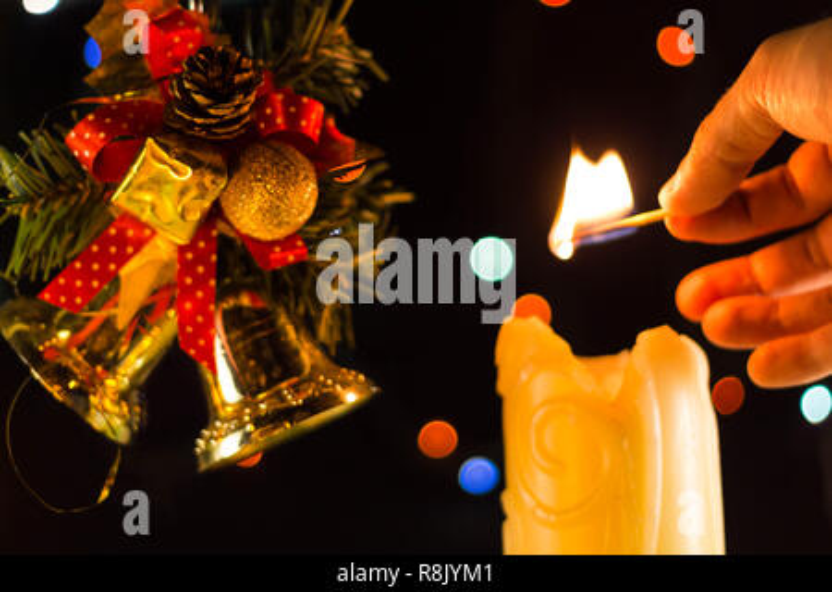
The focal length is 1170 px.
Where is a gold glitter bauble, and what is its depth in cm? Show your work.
Location: (270, 191)
Opposite edges: (244, 234), (296, 150)
Span in the image = √((296 - 244)² + (234 - 150)²) = 99 px
Actual span ≈ 3.3 cm
Depth = focal length · actual span / span in the image = 1170 · 3.3 / 99 = 39.0 cm
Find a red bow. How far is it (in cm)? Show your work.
Location: (198, 256)
Opposite edges: (76, 311), (206, 23)
Span in the image = √((206 - 76)² + (311 - 23)²) = 316 px
Actual span ≈ 11.0 cm
Depth = focal length · actual span / span in the image = 1170 · 11.0 / 316 = 40.7 cm
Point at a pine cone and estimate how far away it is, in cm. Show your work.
Location: (213, 95)
Opposite edges: (183, 132), (244, 56)
Span in the image = √((244 - 183)² + (132 - 56)²) = 97 px
Actual span ≈ 3.2 cm
Depth = focal length · actual span / span in the image = 1170 · 3.2 / 97 = 38.6 cm
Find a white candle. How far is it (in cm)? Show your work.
Location: (607, 446)
Opposite edges: (498, 339), (723, 552)
Span in the image = √((723 - 498)² + (552 - 339)²) = 310 px
Actual span ≈ 10.4 cm
Depth = focal length · actual span / span in the image = 1170 · 10.4 / 310 = 39.3 cm
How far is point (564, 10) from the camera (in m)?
0.51
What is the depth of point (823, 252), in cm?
48.3
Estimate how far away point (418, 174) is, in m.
0.51
